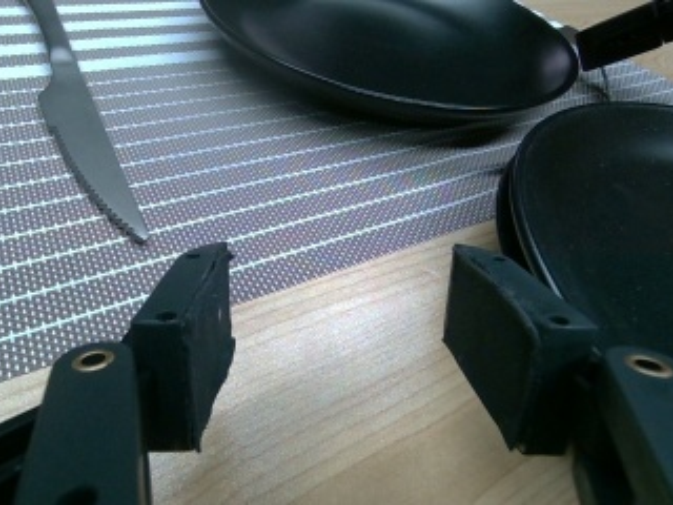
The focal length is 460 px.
The distance from the camera to pixel x=162, y=472 is 102mm.
The distance from the camera to pixel x=608, y=243 is 165mm.
The distance from the camera to pixel x=158, y=209 is 156mm.
